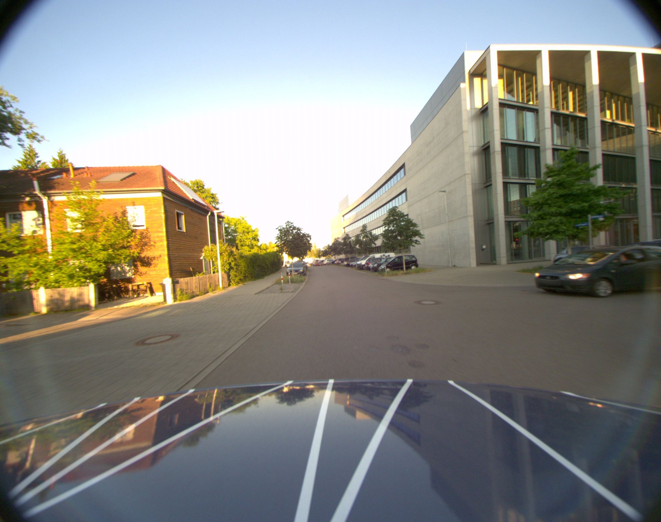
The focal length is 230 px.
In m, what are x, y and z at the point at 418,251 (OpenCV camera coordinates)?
(10.79, -1.48, 28.78)

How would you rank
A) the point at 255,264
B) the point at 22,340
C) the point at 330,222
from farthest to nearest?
the point at 330,222 > the point at 255,264 > the point at 22,340

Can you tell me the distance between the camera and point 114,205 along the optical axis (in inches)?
510

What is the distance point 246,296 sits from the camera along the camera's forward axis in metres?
11.5

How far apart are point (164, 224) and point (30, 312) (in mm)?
6293

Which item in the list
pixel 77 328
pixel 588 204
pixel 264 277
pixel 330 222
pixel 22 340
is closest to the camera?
pixel 22 340

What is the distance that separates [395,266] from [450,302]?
14111mm

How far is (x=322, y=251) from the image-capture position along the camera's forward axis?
6604 cm

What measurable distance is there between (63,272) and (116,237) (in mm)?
2369

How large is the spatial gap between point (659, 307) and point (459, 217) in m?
15.4

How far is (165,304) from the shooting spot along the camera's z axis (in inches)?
387

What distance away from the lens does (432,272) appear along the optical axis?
61.3 ft

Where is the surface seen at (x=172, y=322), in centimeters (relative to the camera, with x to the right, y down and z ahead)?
(-492, 183, 717)

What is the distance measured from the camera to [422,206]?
27.0 metres

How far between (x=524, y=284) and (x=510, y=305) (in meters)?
5.55

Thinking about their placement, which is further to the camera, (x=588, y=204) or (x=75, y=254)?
(x=588, y=204)

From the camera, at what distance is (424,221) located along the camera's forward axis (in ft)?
87.8

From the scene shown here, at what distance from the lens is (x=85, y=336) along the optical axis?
618 cm

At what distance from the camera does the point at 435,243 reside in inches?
977

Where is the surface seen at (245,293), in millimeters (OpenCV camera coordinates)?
(-4704, 1632, 12686)

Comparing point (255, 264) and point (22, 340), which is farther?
point (255, 264)

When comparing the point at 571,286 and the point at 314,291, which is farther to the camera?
the point at 314,291

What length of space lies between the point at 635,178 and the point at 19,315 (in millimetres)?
42129
